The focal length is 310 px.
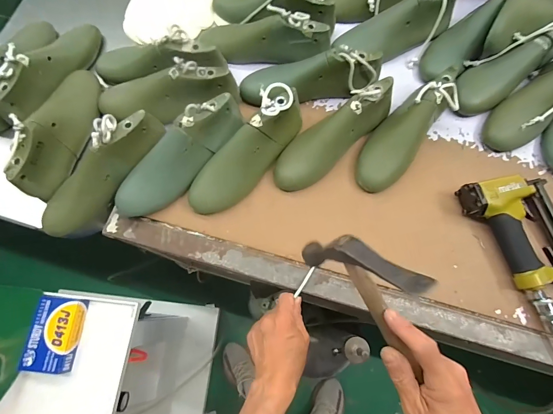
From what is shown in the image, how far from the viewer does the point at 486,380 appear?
1.104m

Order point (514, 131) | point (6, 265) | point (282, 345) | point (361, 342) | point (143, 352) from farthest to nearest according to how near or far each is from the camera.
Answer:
1. point (6, 265)
2. point (143, 352)
3. point (514, 131)
4. point (361, 342)
5. point (282, 345)

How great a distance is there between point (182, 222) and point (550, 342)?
1.880 ft

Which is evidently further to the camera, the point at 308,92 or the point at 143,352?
the point at 143,352

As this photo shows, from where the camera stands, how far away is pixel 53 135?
500mm

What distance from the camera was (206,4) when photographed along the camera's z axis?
64.3cm

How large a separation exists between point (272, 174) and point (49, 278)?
53.94 inches

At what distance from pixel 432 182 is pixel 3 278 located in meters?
1.598

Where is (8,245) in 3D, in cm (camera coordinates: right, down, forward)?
(-111.3, 16.0, 127.9)

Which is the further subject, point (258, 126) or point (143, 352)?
point (143, 352)

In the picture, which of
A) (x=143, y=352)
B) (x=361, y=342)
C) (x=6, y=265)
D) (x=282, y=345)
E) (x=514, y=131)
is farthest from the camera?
(x=6, y=265)

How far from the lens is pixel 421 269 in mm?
476

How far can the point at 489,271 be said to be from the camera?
1.543ft

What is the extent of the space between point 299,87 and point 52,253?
4.592ft

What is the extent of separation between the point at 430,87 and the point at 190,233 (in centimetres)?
44.6

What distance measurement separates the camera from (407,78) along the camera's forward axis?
0.584 metres

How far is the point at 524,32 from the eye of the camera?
1.698ft

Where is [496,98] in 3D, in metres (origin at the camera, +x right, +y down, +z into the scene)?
(0.383, -0.190, 0.535)

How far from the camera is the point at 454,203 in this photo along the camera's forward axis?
501 millimetres

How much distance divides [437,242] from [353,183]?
0.161 m

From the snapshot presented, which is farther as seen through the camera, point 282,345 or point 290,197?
point 290,197

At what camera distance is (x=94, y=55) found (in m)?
0.606

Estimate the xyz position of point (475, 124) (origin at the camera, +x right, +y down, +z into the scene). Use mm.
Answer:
(352, -147, 545)
